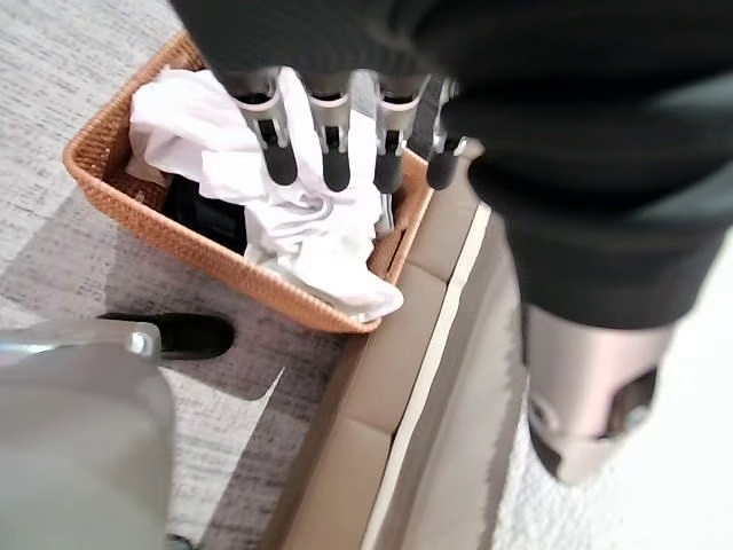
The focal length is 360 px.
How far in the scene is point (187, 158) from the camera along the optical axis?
410 mm

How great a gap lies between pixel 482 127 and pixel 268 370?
2.024 ft

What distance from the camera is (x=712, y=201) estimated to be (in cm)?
6.3

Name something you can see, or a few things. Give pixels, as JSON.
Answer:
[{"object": "dark garment", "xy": [207, 217]}]

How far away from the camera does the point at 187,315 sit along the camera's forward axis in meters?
0.574

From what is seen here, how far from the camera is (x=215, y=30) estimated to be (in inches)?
2.89

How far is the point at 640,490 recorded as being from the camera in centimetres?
30.4

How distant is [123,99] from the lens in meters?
0.401

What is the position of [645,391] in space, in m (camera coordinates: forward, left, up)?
(0.095, -0.072, -0.025)

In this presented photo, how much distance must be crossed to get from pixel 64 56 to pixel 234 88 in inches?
28.28

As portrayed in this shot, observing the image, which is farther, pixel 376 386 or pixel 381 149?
pixel 376 386

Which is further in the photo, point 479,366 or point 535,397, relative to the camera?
point 479,366

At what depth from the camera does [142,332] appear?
0.327m

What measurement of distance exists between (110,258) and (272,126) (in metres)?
0.554

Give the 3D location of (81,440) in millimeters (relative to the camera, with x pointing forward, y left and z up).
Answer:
(117, 95, -47)

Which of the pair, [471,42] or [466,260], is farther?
[466,260]

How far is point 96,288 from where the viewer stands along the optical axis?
54.8cm

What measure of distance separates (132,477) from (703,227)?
6.86 inches
